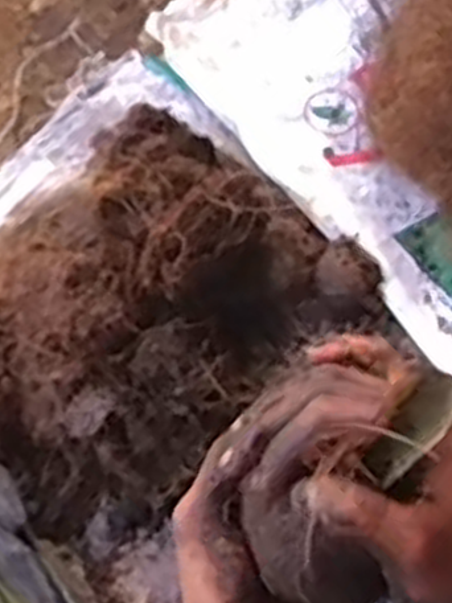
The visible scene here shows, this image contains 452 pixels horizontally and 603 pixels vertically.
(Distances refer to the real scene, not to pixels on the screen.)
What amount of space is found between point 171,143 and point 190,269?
0.374 ft

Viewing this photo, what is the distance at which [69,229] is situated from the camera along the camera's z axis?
0.83m

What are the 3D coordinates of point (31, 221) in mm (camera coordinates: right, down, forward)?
(-152, -64, 856)

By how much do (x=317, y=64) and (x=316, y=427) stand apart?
0.53 metres

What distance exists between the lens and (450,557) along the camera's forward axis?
41.8 cm

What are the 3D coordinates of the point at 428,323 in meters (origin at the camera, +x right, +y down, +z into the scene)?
(0.151, 0.016, 0.784)

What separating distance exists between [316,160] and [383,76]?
0.09 m

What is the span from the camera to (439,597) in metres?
0.42

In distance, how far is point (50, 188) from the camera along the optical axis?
35.07 inches

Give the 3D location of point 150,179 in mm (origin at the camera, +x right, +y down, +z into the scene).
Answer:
(-56, -92, 800)

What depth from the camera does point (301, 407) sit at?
42.7 centimetres

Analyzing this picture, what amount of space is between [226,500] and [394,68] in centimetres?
43.5

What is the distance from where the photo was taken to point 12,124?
93.0 cm

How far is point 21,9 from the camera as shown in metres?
0.97

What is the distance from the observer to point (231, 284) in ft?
2.60

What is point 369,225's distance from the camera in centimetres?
81.2

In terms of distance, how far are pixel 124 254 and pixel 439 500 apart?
0.41 m

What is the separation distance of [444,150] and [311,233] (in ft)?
0.41
